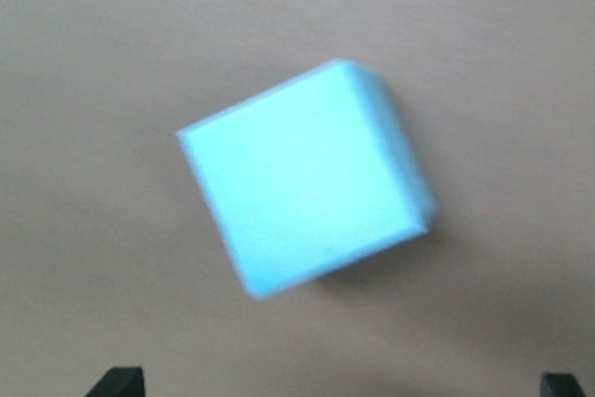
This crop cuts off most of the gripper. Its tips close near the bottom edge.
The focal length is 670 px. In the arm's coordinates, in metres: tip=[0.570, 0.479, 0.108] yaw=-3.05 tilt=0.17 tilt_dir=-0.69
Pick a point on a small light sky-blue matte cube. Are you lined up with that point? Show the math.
Small light sky-blue matte cube: at (306, 169)
Spot straight below the gripper: (397, 288)
Offset right in the picture: about -0.022 m
Offset up in the picture: about 0.051 m
Picture right, in the arm's axes = (cos(yaw), sin(yaw)) = (cos(-3.05), sin(-3.05)) = (-0.996, -0.091)
Picture up, in the arm's axes = (-sin(yaw), cos(yaw)) = (0.091, -0.996)
Move = offset right * picture right + offset up * picture up = -0.022 * (-0.996, -0.091) + 0.051 * (0.091, -0.996) = (0.027, -0.049) m
Target = tip + move = (0.570, 0.479) + (0.027, -0.049) = (0.597, 0.430) m
Length of the move = sqrt(0.027^2 + (-0.049)^2) = 0.056 m
Lined up (within 0.02 m)? 0.056 >= 0.02, so no
